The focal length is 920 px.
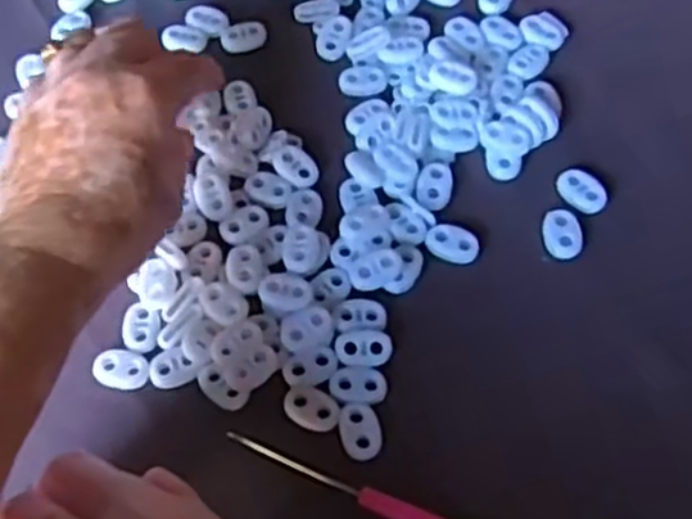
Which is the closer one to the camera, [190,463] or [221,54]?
[190,463]

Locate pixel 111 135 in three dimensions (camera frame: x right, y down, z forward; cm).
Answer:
(-8.2, -4.3, 31.3)

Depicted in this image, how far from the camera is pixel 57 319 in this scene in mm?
281

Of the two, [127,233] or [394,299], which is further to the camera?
[394,299]

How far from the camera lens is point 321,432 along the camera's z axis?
0.354 m

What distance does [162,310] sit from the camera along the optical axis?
0.372 metres

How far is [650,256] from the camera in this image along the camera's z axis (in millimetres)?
402

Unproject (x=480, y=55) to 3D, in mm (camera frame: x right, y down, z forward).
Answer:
(64, -97, 446)

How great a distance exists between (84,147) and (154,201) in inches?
1.25

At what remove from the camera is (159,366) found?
36.3 centimetres

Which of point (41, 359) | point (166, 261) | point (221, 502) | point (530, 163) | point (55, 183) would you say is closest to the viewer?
point (41, 359)

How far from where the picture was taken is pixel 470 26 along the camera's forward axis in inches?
17.91

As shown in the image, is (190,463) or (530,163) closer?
(190,463)

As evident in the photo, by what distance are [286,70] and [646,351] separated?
0.205m

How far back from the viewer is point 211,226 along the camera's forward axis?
15.63 inches

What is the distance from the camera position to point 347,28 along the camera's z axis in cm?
45.0

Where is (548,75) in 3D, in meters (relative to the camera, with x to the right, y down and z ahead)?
(0.094, -0.086, 0.442)

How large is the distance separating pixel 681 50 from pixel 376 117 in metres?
0.148

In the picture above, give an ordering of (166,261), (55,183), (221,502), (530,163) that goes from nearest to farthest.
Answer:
(55,183) → (221,502) → (166,261) → (530,163)

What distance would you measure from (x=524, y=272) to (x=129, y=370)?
0.557 feet

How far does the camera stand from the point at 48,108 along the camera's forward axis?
0.324 metres

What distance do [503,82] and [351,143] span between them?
80 mm

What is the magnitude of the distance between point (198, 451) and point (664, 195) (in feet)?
0.750
